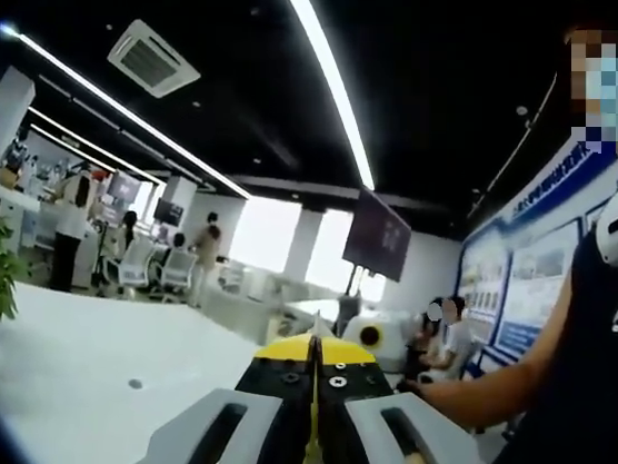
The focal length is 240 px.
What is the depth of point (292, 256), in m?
5.081
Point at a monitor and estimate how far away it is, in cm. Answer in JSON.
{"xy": [379, 236], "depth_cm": 115.0}
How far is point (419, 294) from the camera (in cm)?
410.1
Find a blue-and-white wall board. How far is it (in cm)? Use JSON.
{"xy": [516, 260], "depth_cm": 171.6}
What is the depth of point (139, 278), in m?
2.216
